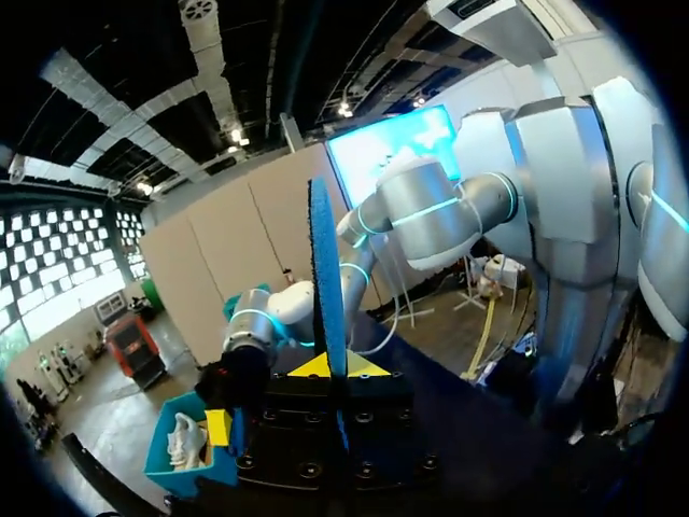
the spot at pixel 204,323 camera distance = 84 inches
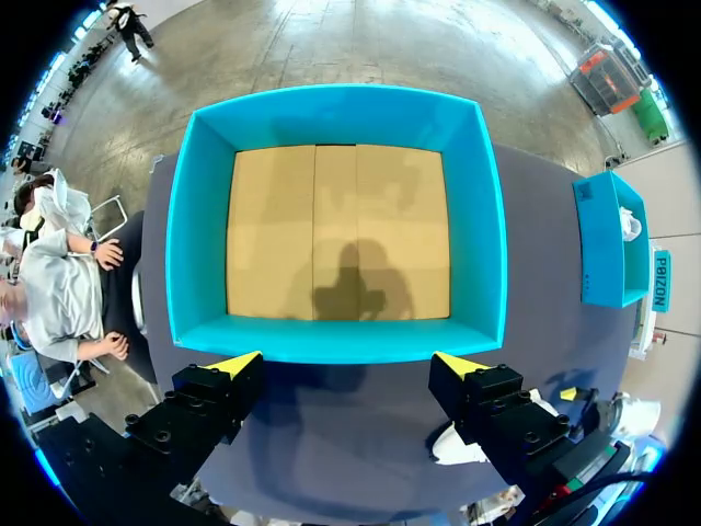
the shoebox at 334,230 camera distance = 13 inches
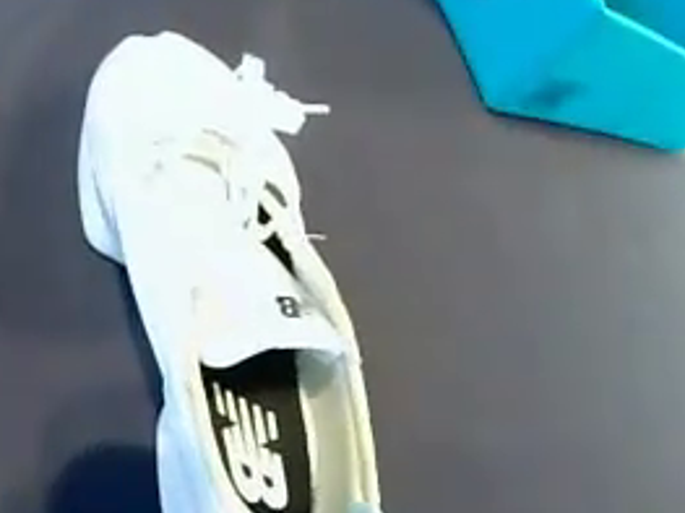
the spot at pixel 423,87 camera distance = 16 inches
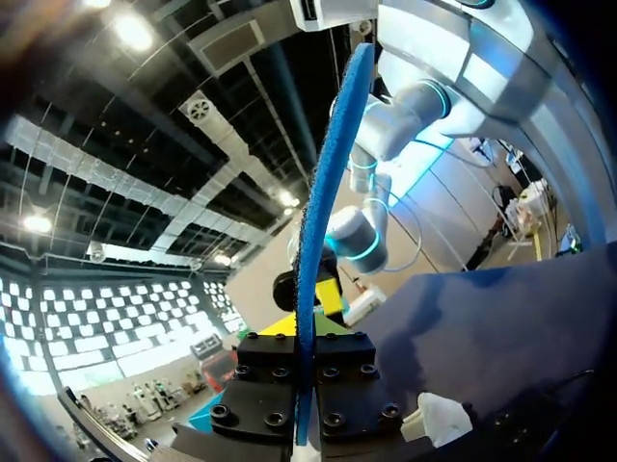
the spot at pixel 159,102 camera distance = 116 inches
